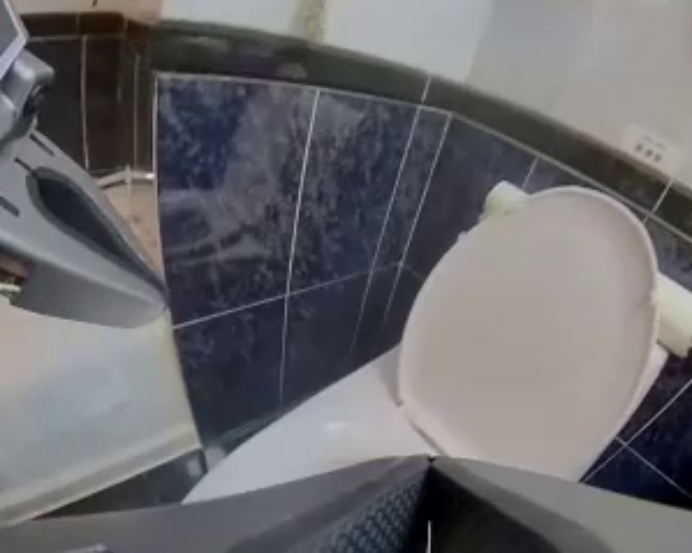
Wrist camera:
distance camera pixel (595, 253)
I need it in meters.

0.365 meters

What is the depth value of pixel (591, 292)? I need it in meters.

0.370 meters

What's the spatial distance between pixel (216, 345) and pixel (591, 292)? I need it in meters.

0.674 meters

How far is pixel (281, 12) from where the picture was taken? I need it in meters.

0.415 meters

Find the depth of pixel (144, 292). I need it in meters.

0.172 meters

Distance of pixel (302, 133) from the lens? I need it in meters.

0.551 meters

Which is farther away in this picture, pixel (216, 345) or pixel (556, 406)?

pixel (216, 345)

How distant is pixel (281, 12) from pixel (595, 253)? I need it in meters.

0.522 meters

